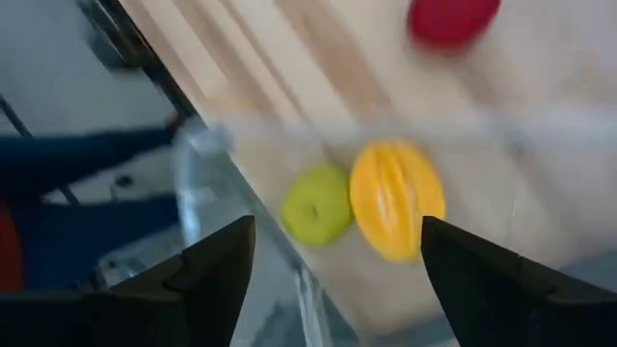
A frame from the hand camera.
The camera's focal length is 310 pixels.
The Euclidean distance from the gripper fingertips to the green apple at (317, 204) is 15.2cm.
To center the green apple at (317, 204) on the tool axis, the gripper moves 0.4cm to the left and 5.9cm down.
